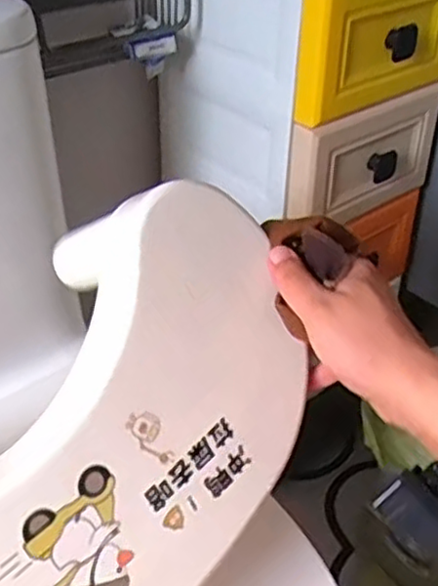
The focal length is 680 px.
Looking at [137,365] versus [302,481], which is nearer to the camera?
[137,365]

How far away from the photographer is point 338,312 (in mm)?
400

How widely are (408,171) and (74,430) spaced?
2.082 feet

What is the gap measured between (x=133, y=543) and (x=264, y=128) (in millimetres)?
521

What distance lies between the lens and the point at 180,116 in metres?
0.894

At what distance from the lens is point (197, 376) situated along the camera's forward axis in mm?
415

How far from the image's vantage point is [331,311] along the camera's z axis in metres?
0.401

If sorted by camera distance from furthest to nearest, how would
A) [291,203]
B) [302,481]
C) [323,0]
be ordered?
[302,481] → [291,203] → [323,0]

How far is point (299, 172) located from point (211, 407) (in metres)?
0.404

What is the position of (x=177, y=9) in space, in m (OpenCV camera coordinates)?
(-0.048, -0.328, 0.776)

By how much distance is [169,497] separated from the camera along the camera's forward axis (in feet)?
1.300

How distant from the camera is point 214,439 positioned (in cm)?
41.6

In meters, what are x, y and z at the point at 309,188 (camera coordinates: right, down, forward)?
(0.102, -0.118, 0.757)

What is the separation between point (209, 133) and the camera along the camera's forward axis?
0.867 meters

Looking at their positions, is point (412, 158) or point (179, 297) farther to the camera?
point (412, 158)

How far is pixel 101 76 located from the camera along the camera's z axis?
876 mm

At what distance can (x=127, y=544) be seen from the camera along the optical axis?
379 mm

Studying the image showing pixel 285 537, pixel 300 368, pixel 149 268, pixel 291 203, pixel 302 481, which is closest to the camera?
pixel 149 268

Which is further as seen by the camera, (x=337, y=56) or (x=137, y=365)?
(x=337, y=56)

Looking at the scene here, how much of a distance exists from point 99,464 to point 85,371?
5.2cm

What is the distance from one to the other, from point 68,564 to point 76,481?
0.040 m

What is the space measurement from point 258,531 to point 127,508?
0.229m

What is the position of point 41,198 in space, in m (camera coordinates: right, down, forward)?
(-0.178, -0.095, 0.688)
